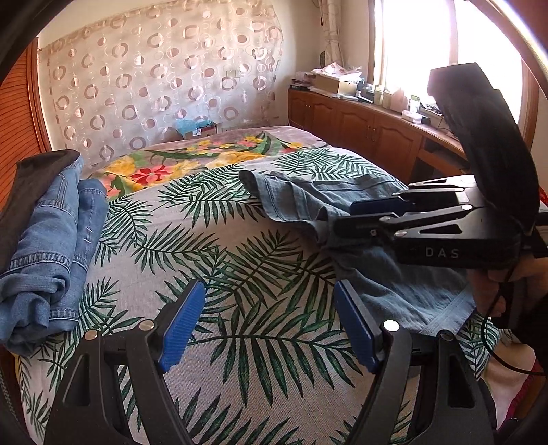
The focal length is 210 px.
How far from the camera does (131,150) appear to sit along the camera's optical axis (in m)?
1.527

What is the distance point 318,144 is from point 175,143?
2.837 ft

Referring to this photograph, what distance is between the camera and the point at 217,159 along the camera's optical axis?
3.228 feet

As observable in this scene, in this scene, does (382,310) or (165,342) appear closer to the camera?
(165,342)

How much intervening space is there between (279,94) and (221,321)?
2197mm

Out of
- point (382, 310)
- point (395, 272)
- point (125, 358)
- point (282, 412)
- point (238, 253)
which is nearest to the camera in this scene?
point (125, 358)

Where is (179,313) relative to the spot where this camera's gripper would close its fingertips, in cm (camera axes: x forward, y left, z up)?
(-4.9, 3.8, -0.1)

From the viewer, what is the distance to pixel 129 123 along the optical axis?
137.0cm

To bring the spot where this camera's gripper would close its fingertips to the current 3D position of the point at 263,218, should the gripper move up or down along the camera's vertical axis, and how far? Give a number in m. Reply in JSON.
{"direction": "up", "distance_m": 0.050}

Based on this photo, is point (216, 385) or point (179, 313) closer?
point (179, 313)

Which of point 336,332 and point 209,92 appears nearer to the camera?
point 336,332

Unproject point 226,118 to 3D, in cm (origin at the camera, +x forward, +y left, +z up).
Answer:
(175.5, 39.7, 105.2)

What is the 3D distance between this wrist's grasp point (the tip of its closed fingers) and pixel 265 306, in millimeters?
53

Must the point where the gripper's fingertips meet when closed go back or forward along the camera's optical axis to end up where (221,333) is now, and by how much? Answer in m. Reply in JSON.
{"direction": "forward", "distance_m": 0.024}

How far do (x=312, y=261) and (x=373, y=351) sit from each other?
0.149 metres

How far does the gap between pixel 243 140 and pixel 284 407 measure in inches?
49.80

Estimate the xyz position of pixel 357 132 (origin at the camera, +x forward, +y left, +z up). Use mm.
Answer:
(1355, -659, 730)

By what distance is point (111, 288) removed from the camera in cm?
17.7

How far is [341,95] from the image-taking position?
1371mm

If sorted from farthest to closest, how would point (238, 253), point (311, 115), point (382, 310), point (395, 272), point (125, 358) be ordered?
point (311, 115) > point (238, 253) > point (395, 272) > point (382, 310) > point (125, 358)

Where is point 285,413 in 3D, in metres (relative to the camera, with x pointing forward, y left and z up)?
(0.107, -0.011, -0.127)

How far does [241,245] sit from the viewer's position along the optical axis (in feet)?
0.741

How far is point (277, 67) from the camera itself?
1614 millimetres

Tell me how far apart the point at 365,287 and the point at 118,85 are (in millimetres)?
2061

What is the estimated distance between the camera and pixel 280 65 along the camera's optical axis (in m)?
1.611

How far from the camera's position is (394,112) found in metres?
1.158

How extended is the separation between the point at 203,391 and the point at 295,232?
18.6 centimetres
